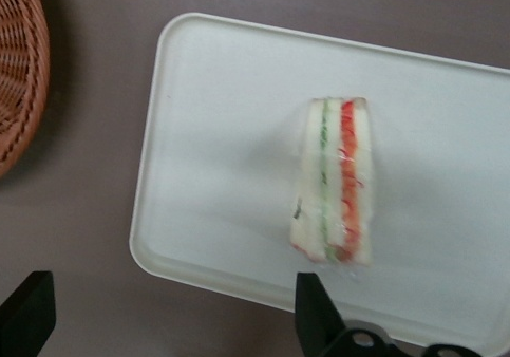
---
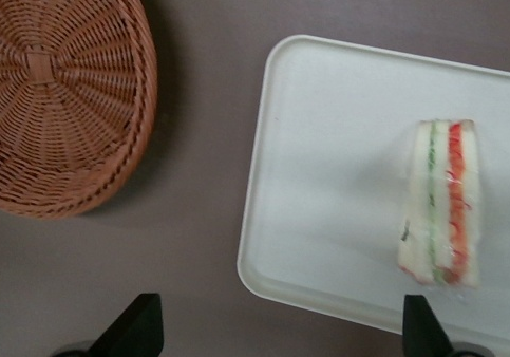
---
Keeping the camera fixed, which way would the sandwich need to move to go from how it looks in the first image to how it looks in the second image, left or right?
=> right
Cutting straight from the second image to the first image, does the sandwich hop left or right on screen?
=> left
